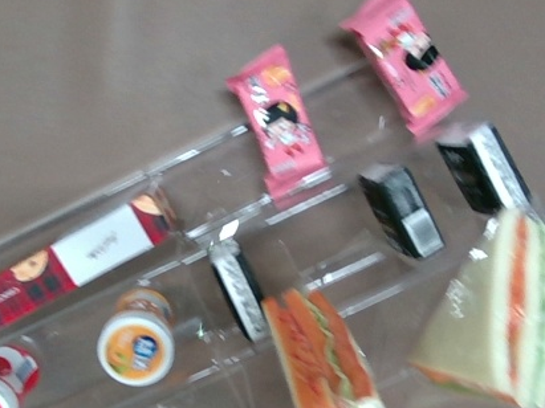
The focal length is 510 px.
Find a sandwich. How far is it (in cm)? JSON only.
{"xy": [326, 370], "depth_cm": 32.6}
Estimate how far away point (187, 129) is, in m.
0.512
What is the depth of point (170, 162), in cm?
51.8
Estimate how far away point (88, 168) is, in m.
0.517
